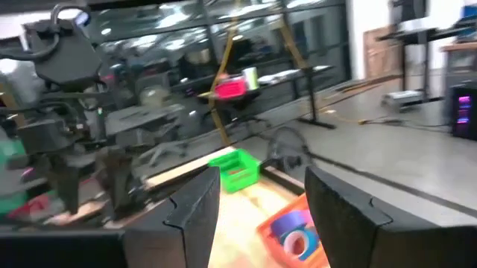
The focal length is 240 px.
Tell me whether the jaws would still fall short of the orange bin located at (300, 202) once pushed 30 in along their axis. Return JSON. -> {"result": false}
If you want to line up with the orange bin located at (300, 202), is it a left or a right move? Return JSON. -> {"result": "right"}
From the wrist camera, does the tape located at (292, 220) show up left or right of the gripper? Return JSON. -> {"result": "right"}
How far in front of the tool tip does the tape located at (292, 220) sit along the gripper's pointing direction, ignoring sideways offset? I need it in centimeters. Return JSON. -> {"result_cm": 22.9}
